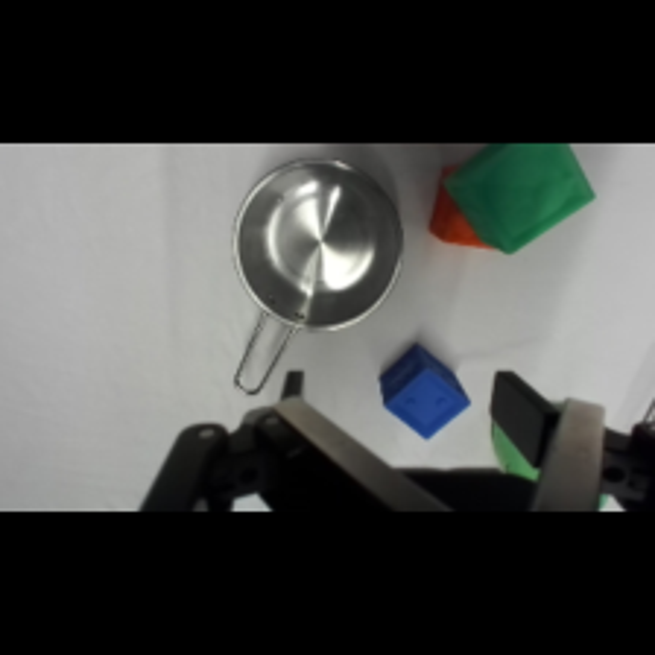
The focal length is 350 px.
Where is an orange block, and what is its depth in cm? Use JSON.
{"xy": [451, 223], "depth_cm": 26.9}
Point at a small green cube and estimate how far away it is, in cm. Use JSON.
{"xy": [519, 194], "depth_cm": 21.4}
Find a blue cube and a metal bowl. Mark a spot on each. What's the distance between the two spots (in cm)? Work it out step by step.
Blue cube: at (425, 390), depth ≈ 31.3 cm
Metal bowl: at (320, 241), depth ≈ 31.4 cm
Gap across the image ≈ 16.2 cm
Depth gap = 31.4 - 31.3 = 0.1 cm
Straight-line distance = sqrt(gap across the image^2 + depth gap^2) = sqrt(16.2^2 + 0.1^2) = 16.2 cm
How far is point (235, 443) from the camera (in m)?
0.10
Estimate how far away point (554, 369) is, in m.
0.36
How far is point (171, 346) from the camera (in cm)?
36.3
